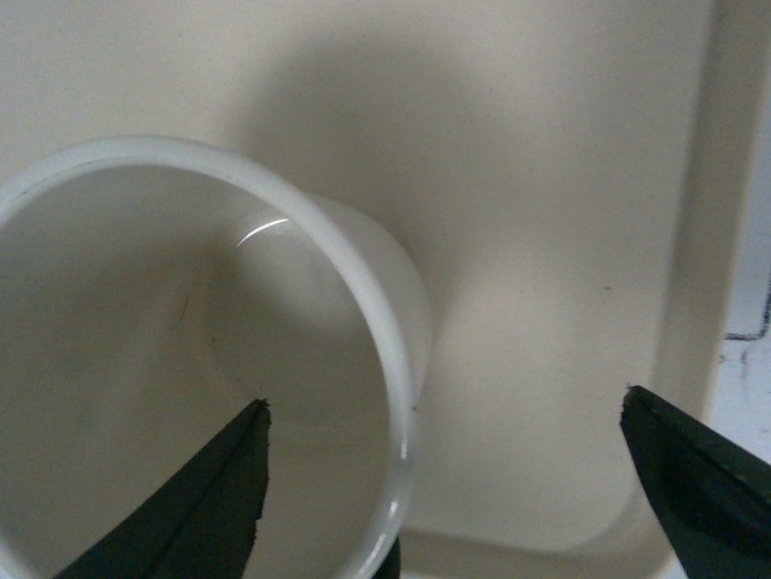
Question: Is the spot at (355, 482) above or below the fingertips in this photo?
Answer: below

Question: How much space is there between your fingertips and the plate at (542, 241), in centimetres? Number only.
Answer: 8

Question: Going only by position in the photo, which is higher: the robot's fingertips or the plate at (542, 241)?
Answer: the plate at (542, 241)

